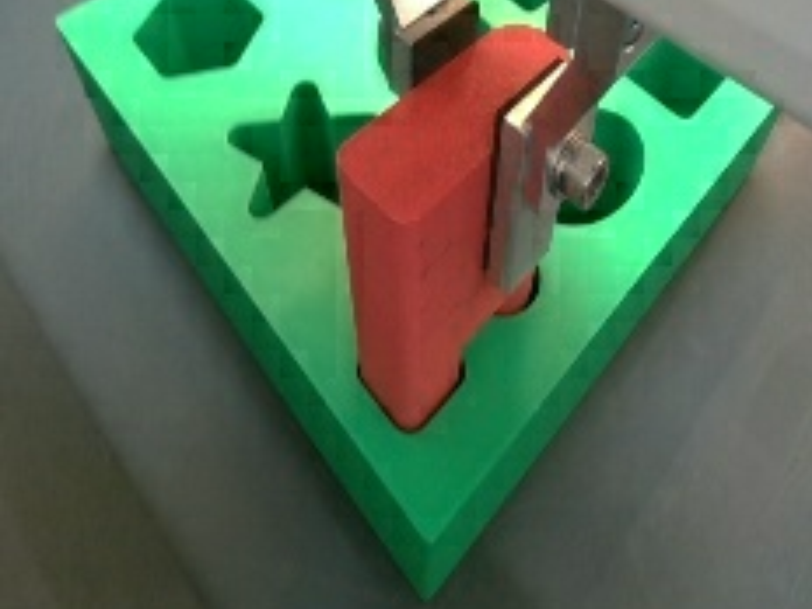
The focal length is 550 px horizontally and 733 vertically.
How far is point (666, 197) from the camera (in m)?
0.197
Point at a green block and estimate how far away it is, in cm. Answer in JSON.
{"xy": [229, 78], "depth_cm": 21.7}
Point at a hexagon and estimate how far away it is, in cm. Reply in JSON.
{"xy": [208, 29], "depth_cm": 26.2}
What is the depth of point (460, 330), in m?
0.147
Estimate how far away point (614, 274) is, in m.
0.181
